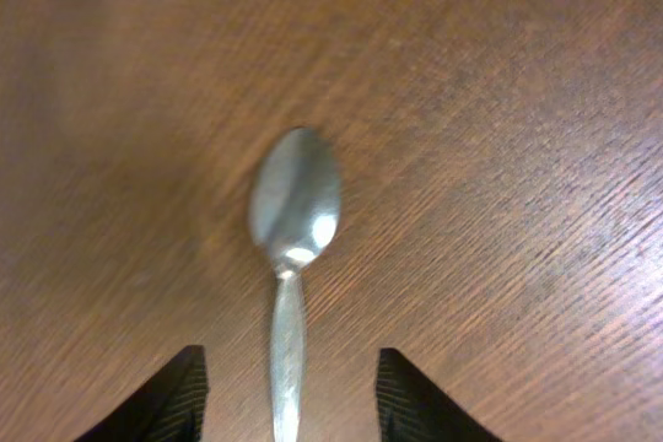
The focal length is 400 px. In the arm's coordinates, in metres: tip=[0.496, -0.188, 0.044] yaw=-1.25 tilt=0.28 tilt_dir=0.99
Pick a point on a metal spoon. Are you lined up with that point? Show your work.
Metal spoon: pixel (294, 213)
Where the gripper would land: (310, 289)
Offset right in the image ≈ -0.005 m
Offset up in the image ≈ 0.028 m
Image right, in the arm's axes = (cos(yaw), sin(yaw)) = (cos(-1.25), sin(-1.25)) = (0.315, -0.949)
Image up, in the arm's axes = (-sin(yaw), cos(yaw)) = (0.949, 0.315)
Move = offset right × image right + offset up × image up = -0.005 × (0.315, -0.949) + 0.028 × (0.949, 0.315) = (0.025, 0.014) m
New position = tip + move = (0.496, -0.188) + (0.025, 0.014) = (0.521, -0.174) m
Length of the move = √(0.025² + 0.014²) = 0.029 m
Lined up (within 0.02 m)? 0.029 ≥ 0.02, so no
